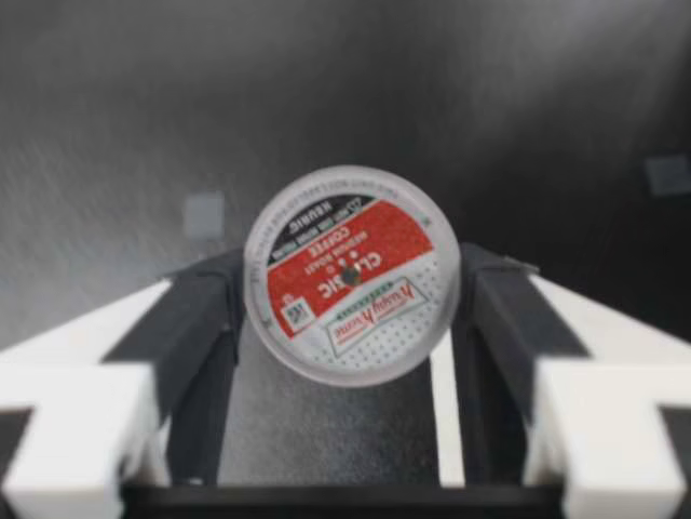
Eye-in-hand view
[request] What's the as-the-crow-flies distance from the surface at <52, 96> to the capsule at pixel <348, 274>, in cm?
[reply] 28.5 cm
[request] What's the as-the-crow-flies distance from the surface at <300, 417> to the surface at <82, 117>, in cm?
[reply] 18.8 cm
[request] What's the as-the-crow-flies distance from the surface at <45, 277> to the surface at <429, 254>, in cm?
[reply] 24.2 cm
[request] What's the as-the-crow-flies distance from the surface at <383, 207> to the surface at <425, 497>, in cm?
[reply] 6.8 cm
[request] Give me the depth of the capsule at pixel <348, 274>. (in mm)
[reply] 121 mm
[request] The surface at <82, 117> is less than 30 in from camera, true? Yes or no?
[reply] yes
